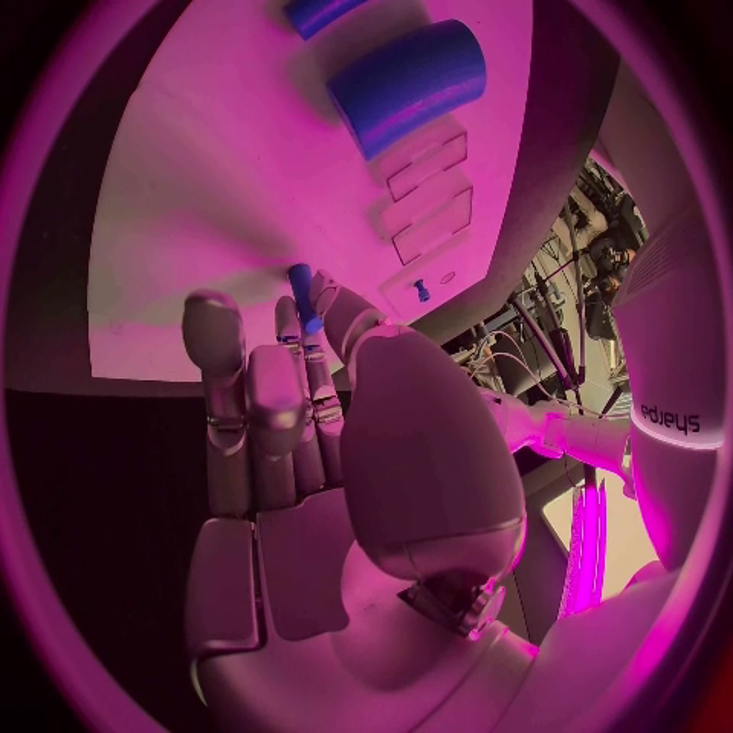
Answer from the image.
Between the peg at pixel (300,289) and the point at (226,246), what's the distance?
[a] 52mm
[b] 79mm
a
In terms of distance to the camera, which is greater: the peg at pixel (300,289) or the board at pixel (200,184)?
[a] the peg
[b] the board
a
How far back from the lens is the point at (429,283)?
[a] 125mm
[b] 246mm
b
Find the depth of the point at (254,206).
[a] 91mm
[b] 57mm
a
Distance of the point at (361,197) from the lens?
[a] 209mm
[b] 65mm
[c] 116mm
c
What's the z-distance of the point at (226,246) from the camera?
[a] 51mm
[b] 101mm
b
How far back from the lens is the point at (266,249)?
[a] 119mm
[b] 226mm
a
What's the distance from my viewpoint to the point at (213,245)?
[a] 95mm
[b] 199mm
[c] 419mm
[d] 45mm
a
